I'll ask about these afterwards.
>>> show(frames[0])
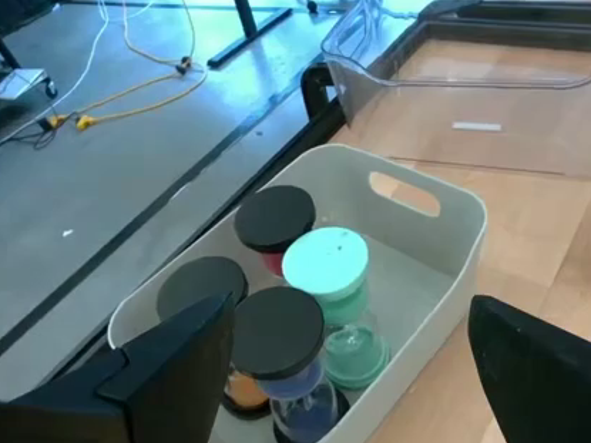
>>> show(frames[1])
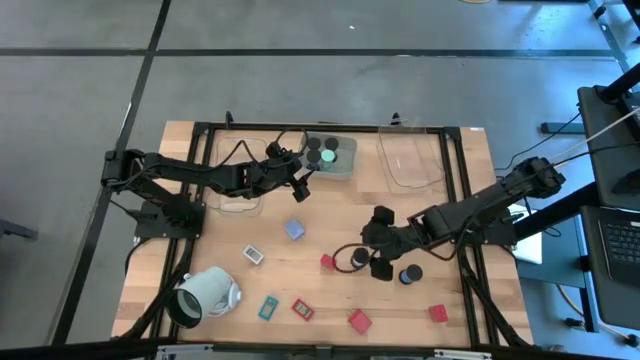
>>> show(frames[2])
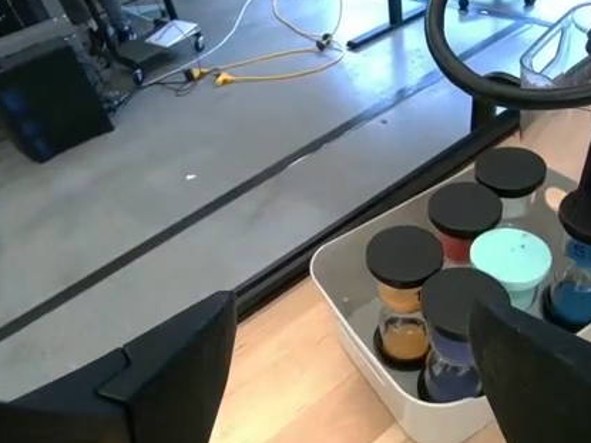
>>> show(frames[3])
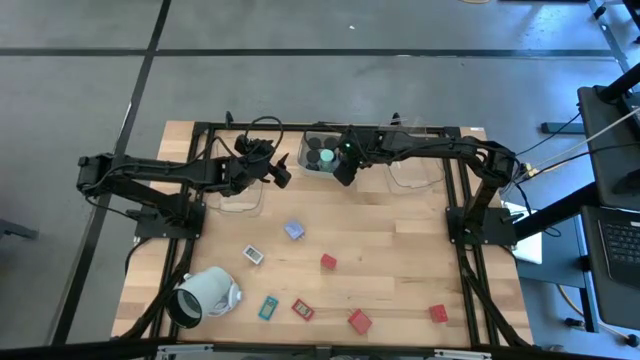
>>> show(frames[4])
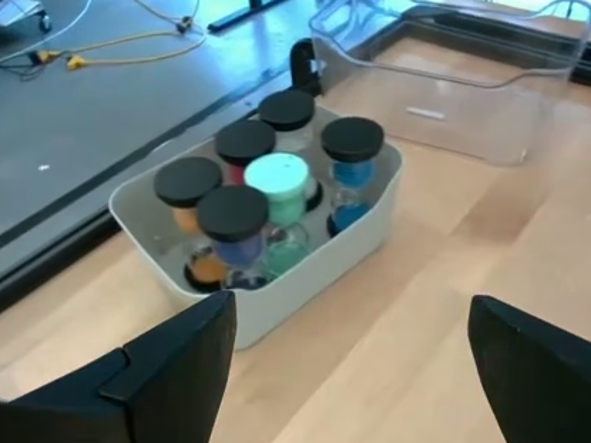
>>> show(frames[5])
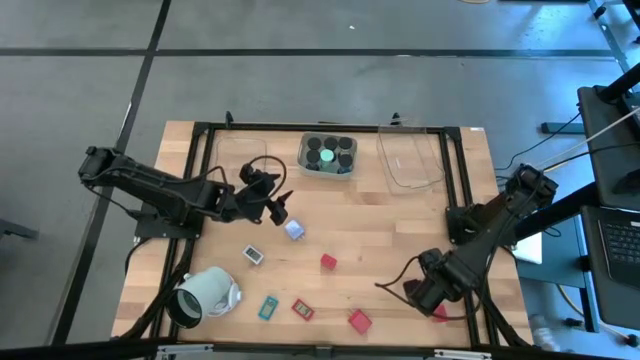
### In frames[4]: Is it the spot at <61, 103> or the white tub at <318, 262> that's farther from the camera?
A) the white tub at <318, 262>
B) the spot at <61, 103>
B

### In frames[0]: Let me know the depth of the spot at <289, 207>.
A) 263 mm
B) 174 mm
A

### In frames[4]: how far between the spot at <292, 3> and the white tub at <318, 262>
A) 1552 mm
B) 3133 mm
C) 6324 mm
B

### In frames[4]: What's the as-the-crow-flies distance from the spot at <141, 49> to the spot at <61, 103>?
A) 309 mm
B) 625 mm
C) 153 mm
B

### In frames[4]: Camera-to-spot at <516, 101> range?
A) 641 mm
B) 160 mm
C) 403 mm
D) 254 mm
C

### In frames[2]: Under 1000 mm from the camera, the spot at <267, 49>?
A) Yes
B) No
B

